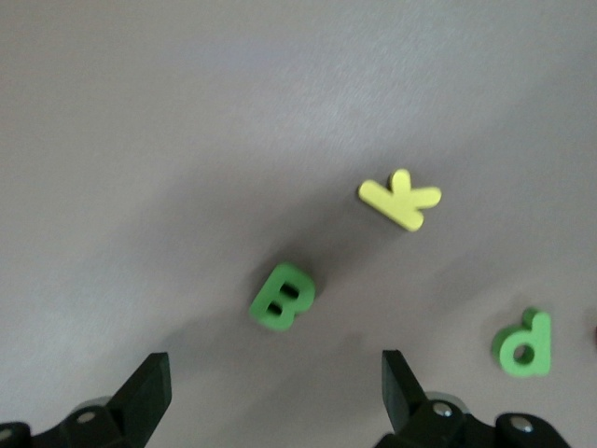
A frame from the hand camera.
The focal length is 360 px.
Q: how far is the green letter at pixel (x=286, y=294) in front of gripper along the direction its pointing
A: 0.018m
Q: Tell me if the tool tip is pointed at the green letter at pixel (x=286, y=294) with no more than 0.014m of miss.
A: no
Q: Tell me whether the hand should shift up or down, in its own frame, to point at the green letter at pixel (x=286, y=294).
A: up
